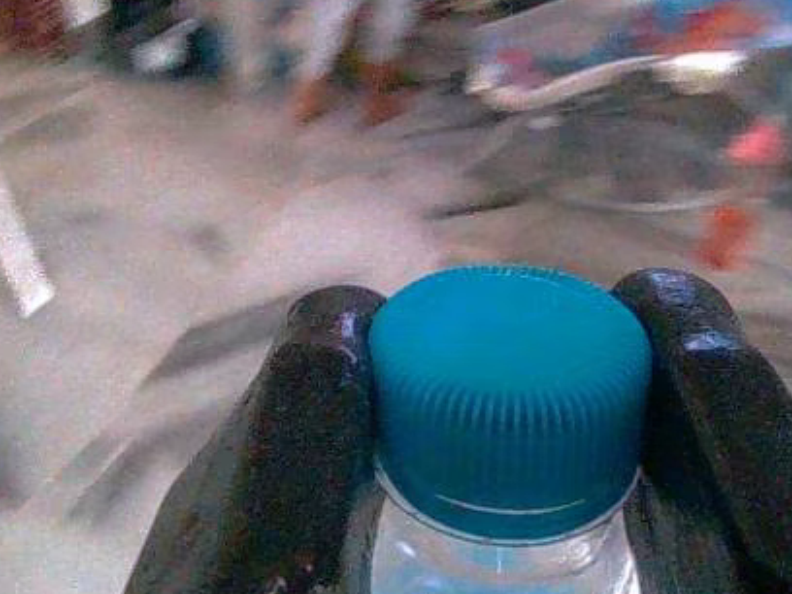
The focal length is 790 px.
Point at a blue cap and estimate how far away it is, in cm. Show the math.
Position in the image: (509, 369)
Edge pixels: (509, 266), (509, 542)
Size in the image = 542 - 266 = 276 px
Physical size: about 2.8 cm
Distance = focal length * physical size / size in the image = 790 * 2.8 / 276 = 8.0 cm
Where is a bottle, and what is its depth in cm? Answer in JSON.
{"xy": [536, 523], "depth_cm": 7.6}
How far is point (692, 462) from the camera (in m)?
0.07
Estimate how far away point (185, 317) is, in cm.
114.6
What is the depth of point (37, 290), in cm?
114.5
